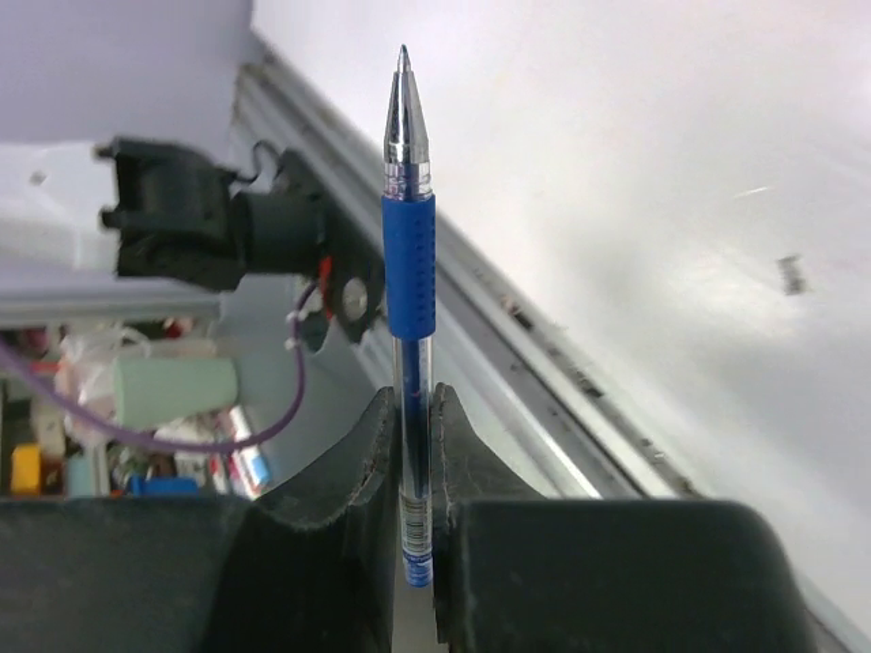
- Length of the blue rubber grip sleeve (longest side), in inches?
= 1.1
- Report the depth value at the blue rubber grip sleeve. I need it in inches.
= 3.9
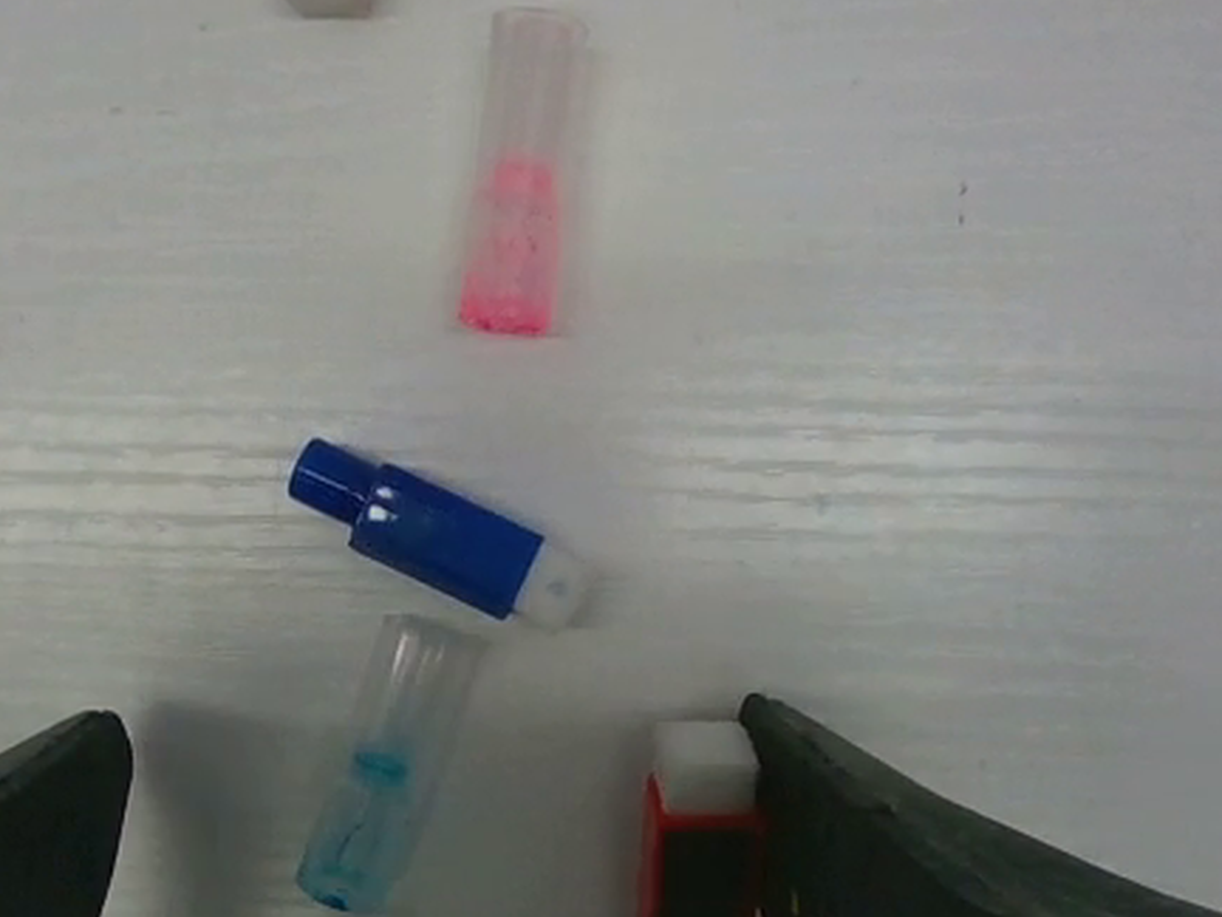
- Length of the blue pen at <414, 525> (longest side), in inches?
= 1.6
- Report the depth value at the short solid blue plastic cap at <332, 482>. I need it in inches.
= 5.7
